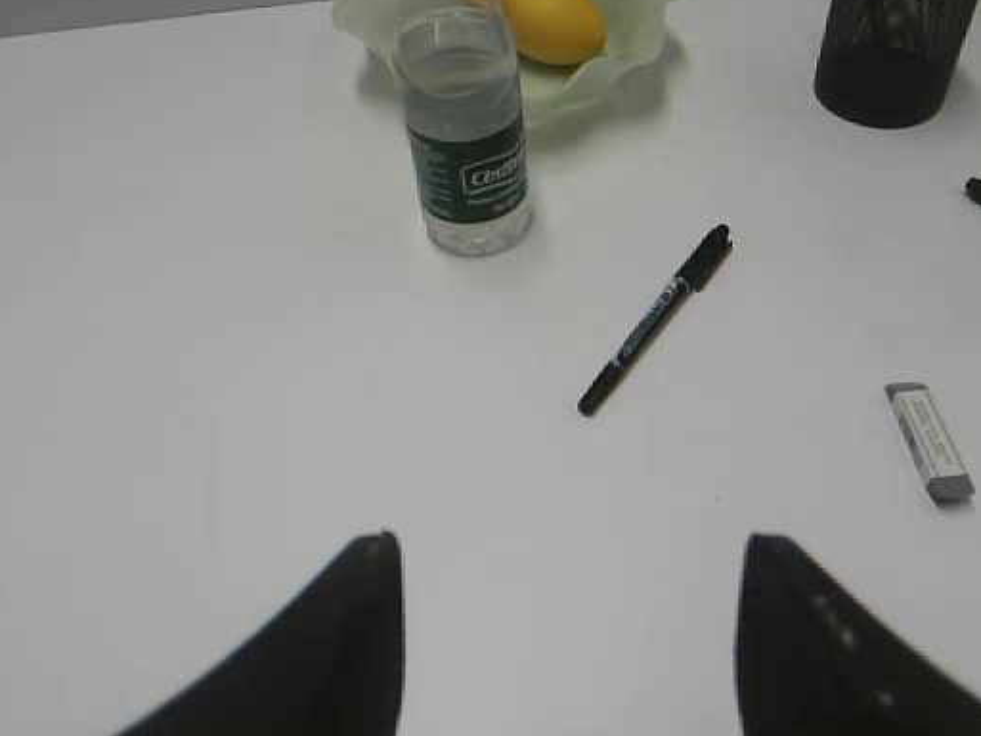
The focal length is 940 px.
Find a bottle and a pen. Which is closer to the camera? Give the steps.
Bottle: pixel (456, 50), depth ≈ 42.3 cm
Pen: pixel (706, 259), depth ≈ 48.9 cm
Comparison: 42.3 < 48.9
Answer: bottle
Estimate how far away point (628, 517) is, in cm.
40.2
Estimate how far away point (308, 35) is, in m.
0.655
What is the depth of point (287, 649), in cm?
8.8
